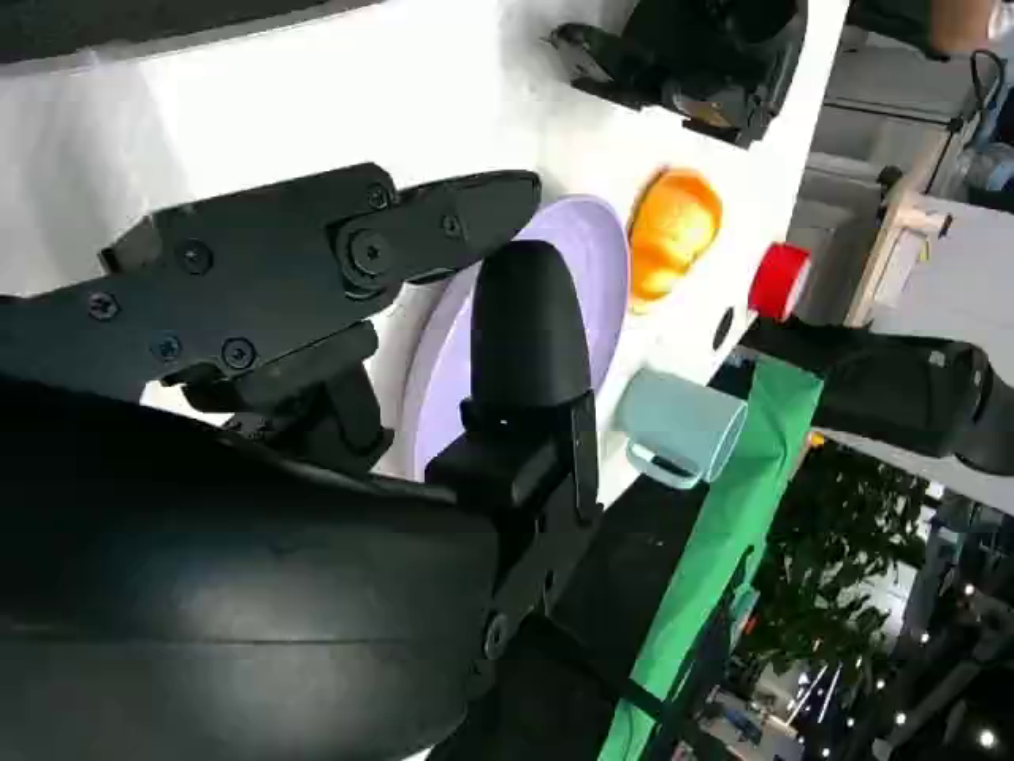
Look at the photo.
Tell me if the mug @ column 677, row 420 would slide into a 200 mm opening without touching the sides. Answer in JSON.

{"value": true}

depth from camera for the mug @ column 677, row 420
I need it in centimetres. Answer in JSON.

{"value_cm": 53.5}

